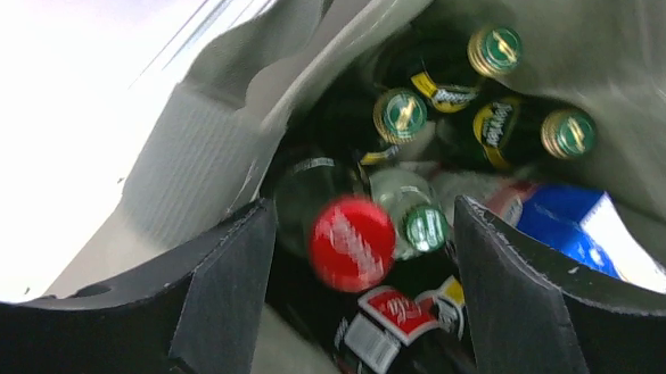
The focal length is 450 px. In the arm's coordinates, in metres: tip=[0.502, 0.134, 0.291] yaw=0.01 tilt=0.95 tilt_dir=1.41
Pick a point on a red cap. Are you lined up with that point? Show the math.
Red cap: pixel (352, 237)
Spot straight below the gripper: (362, 206)
Offset right in the picture: about -0.006 m
Offset up in the picture: about -0.009 m
Picture right, in the arm's axes = (cos(yaw), sin(yaw)) = (cos(0.01), sin(0.01)) = (1.000, 0.010)
Picture up, in the arm's axes = (-sin(yaw), cos(yaw)) = (-0.010, 1.000)
Move = offset right * picture right + offset up * picture up = -0.006 * (1.000, 0.010) + (-0.009) * (-0.010, 1.000) = (-0.006, -0.009) m
New position = tip + move = (0.502, 0.134) + (-0.006, -0.009) = (0.496, 0.125) m
Length of the move = sqrt((-0.006)^2 + (-0.009)^2) = 0.011 m
Lined up (within 0.02 m)? 0.011 < 0.02, so yes
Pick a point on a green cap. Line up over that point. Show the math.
Green cap: pixel (426, 223)
Spot straight below the gripper: (362, 206)
Offset right in the picture: about 0.061 m
Offset up in the picture: about -0.018 m
Picture right, in the arm's axes = (cos(yaw), sin(yaw)) = (cos(0.01), sin(0.01)) = (1.000, 0.010)
Picture up, in the arm's axes = (-sin(yaw), cos(yaw)) = (-0.010, 1.000)
Move = offset right * picture right + offset up * picture up = 0.061 * (1.000, 0.010) + (-0.018) * (-0.010, 1.000) = (0.061, -0.017) m
New position = tip + move = (0.502, 0.134) + (0.061, -0.017) = (0.563, 0.117) m
Length of the move = sqrt(0.061^2 + (-0.017)^2) = 0.063 m
Lined up already (within 0.02 m)? 0.063 >= 0.02, so no
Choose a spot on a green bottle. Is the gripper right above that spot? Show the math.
Green bottle: pixel (509, 132)
Spot straight below the gripper: (362, 206)
Offset right in the picture: about 0.132 m
Offset up in the picture: about 0.040 m
Picture right, in the arm's axes = (cos(yaw), sin(yaw)) = (cos(0.01), sin(0.01)) = (1.000, 0.010)
Picture up, in the arm's axes = (-sin(yaw), cos(yaw)) = (-0.010, 1.000)
Move = offset right * picture right + offset up * picture up = 0.132 * (1.000, 0.010) + 0.040 * (-0.010, 1.000) = (0.132, 0.041) m
New position = tip + move = (0.502, 0.134) + (0.132, 0.041) = (0.634, 0.175) m
Length of the move = sqrt(0.132^2 + 0.041^2) = 0.138 m
Lined up (within 0.02 m)? 0.138 >= 0.02, so no
